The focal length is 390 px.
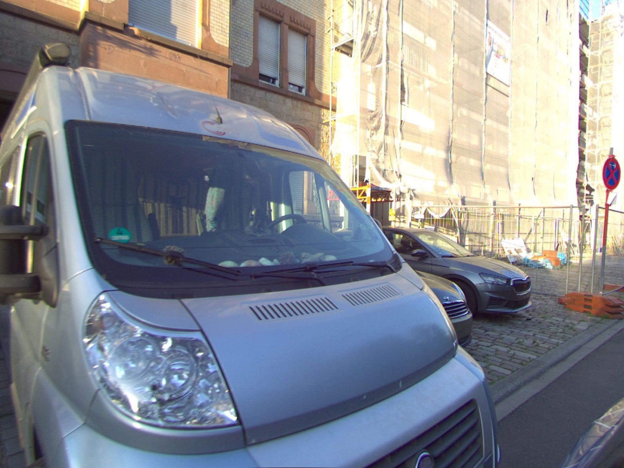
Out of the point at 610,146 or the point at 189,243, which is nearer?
the point at 189,243

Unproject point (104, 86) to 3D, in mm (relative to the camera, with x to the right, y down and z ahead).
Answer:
(-1134, -774, 2061)

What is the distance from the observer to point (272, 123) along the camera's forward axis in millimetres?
2774

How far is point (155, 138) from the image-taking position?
6.59 ft

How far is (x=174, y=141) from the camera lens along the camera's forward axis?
208 cm

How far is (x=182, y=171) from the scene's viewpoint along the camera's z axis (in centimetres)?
415

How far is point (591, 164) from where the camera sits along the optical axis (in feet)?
101

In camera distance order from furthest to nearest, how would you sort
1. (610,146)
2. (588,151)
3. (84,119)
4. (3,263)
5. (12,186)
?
(588,151), (610,146), (12,186), (84,119), (3,263)

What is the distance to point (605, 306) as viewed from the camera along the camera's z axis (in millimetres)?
7253

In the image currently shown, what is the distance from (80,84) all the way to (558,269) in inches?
633

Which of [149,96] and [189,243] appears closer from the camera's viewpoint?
[189,243]

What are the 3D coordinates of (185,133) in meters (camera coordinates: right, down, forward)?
(-0.69, -0.53, 2.07)

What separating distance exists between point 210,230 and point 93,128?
0.76 metres

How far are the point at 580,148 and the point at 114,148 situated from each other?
99.2ft

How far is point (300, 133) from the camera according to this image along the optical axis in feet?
9.74

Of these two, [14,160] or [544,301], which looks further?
[544,301]

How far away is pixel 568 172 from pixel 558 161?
5.04 ft

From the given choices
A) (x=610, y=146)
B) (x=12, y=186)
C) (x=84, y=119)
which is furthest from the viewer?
(x=610, y=146)

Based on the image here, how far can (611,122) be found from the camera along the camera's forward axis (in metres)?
27.3

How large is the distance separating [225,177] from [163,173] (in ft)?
4.66

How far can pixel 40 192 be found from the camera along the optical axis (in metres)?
2.13

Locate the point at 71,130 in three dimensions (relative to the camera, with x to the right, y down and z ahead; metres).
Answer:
(-1.10, -0.45, 1.71)

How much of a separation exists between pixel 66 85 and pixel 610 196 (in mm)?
30073
